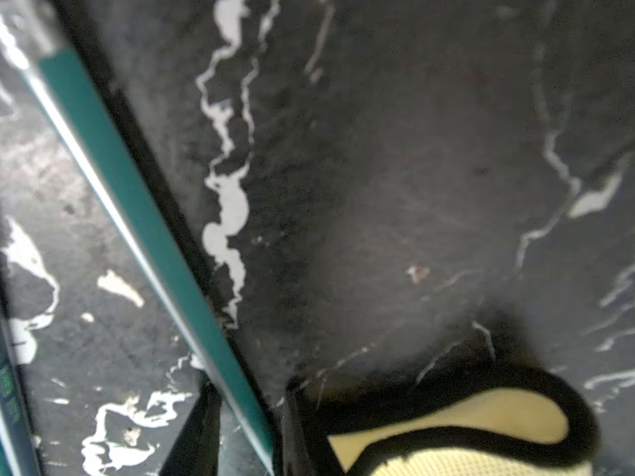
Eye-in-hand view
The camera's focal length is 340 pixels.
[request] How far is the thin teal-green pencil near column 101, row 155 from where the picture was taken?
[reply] 1.7 inches
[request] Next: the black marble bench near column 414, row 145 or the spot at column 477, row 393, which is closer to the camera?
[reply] The black marble bench near column 414, row 145
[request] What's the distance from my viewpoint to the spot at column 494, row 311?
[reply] 3.2 inches
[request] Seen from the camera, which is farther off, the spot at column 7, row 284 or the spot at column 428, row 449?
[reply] The spot at column 428, row 449
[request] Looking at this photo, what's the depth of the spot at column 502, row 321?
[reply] 3.3 inches
